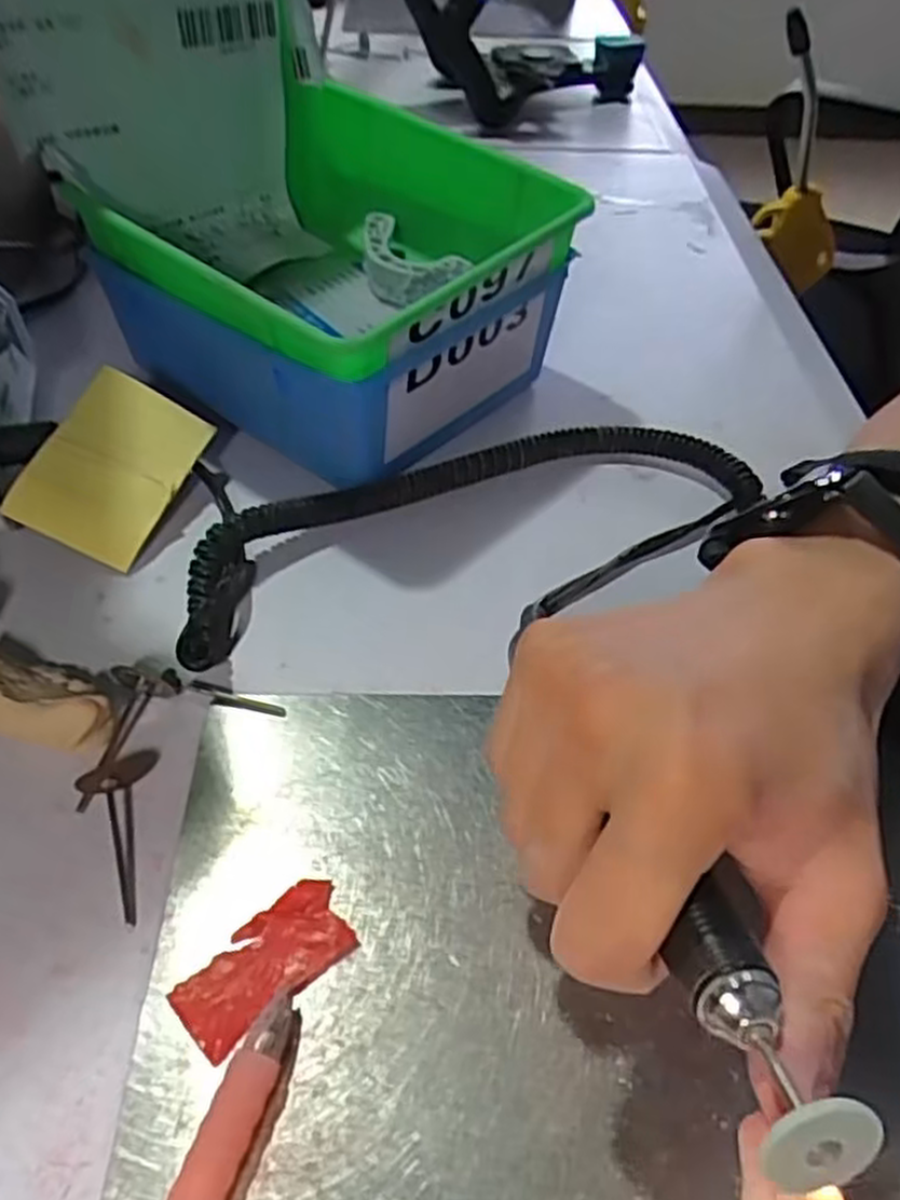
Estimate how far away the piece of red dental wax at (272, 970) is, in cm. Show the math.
Edges: (178, 1018), (333, 888)
True span ≈ 5.4 cm
Apparent span = √((333 - 178)² + (1018 - 888)²) = 202 px
Focal length ≈ 860 px
Depth = focal length × true span / apparent span = 860 × 5.4 / 202 = 23.0 cm
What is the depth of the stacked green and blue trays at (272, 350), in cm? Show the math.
Edges: (66, 187), (533, 383)
True span ≈ 22.5 cm
Apparent span = √((533 - 66)² + (383 - 187)²) = 506 px
Depth = focal length × true span / apparent span = 860 × 22.5 / 506 = 38.2 cm
